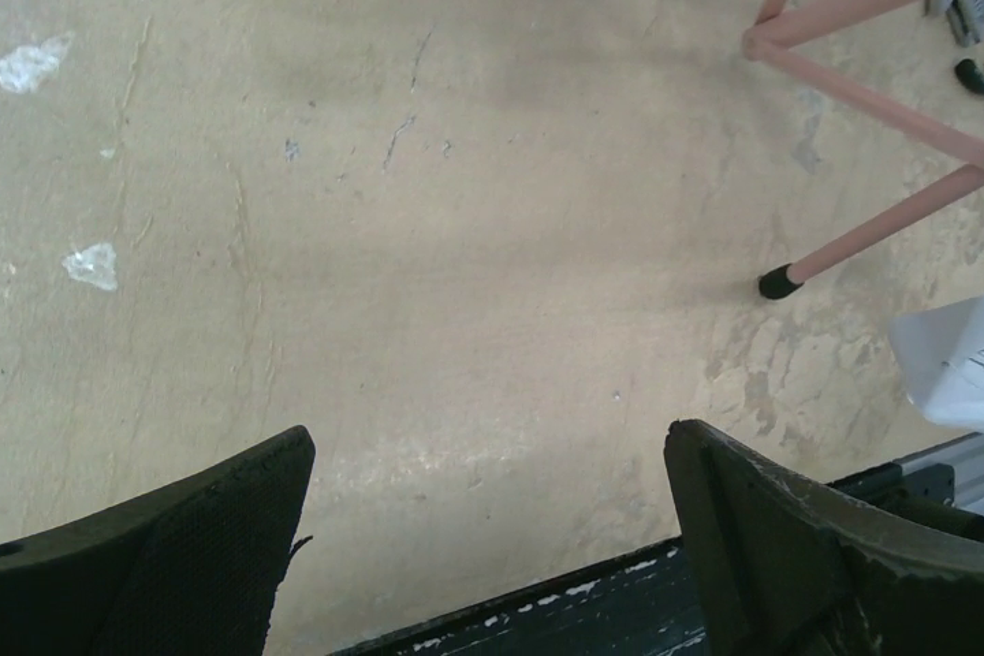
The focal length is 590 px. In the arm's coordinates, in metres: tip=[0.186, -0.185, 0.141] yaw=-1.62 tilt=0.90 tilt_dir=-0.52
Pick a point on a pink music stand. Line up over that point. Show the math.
Pink music stand: pixel (783, 30)
Where the gripper would land: (360, 374)
Gap right in the picture ≈ 0.220 m
Gap up in the picture ≈ 0.183 m
Picture right, in the arm's axes = (cos(yaw), sin(yaw)) = (cos(-1.62), sin(-1.62)) = (-0.049, -0.999)
Picture up, in the arm's axes = (-sin(yaw), cos(yaw)) = (0.999, -0.049)
Move = gap right × picture right + gap up × picture up = 0.220 × (-0.049, -0.999) + 0.183 × (0.999, -0.049) = (0.172, -0.229) m
Target = tip + move = (0.186, -0.185) + (0.172, -0.229) = (0.358, -0.414) m
Length of the move = √(0.172² + (-0.229)²) = 0.286 m
Lined up before moving (within 0.02 m)? 0.286 ≥ 0.02, so no
